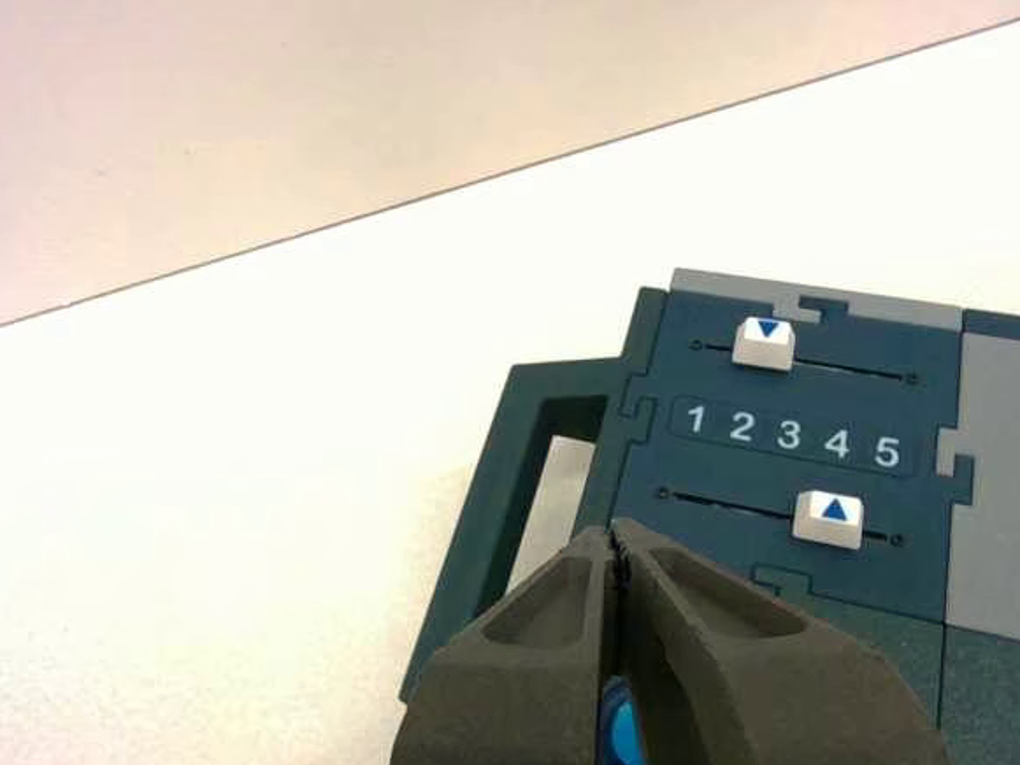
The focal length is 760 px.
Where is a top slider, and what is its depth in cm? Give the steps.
Location: (766, 341)
Opposite edges: (736, 338), (794, 348)
Size in pixels = sqrt((794 - 736)**2 + (348 - 338)**2) = 59 px
Actual size ~ 1.9 cm
Distance from the camera = focal length * actual size / size in pixels = 760 * 1.9 / 59 = 24.5 cm
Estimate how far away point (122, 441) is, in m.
0.388
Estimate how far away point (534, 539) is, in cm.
32.8
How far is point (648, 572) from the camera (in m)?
0.111
